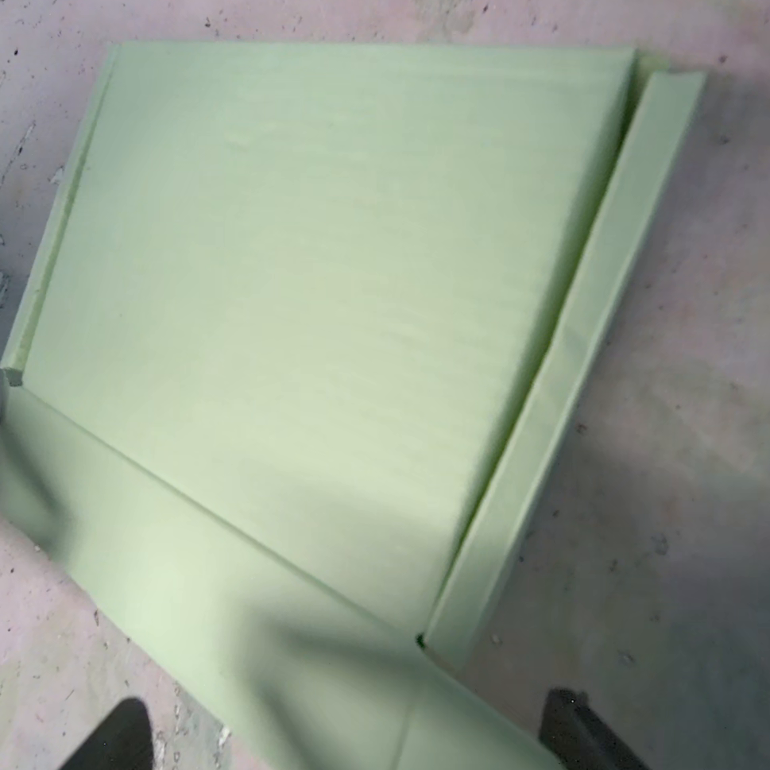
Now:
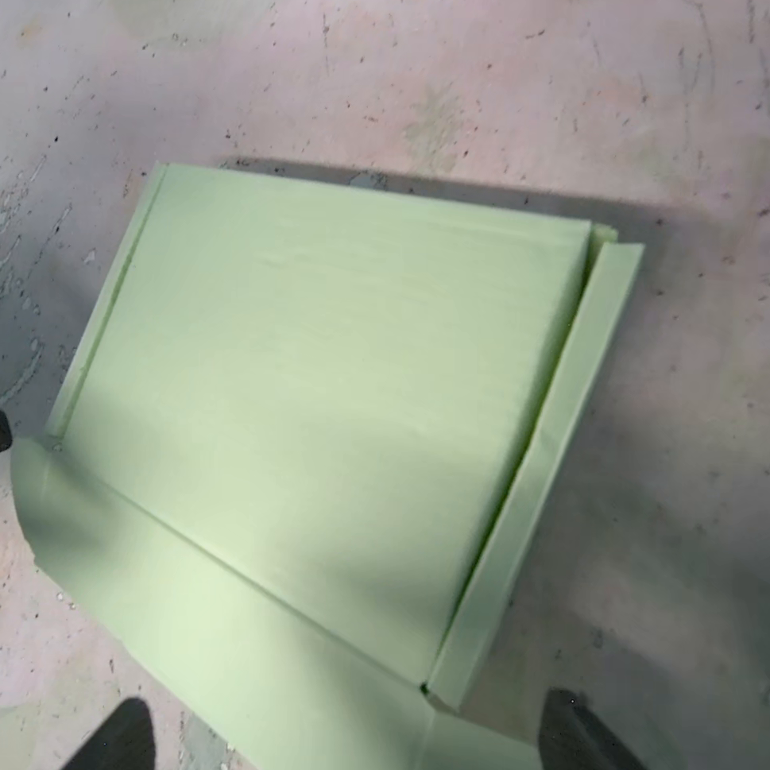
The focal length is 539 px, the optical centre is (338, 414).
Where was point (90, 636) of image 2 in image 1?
[72, 588]
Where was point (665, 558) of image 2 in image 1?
[741, 444]
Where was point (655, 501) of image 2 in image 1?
[726, 381]
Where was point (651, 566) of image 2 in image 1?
[724, 455]
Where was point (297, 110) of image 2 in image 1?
out of view
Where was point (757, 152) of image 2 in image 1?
out of view
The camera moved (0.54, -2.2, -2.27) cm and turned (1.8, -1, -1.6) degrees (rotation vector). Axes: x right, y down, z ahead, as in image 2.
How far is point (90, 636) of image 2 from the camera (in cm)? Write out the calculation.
Match in image 1: (72, 588)
Lens distortion: small, but non-square pixels can throw off triangulation
Depth by eye: about 22.0 cm
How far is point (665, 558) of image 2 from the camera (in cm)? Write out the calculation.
Match in image 1: (741, 444)
Lens distortion: small, but non-square pixels can throw off triangulation
Depth by eye: about 13.6 cm
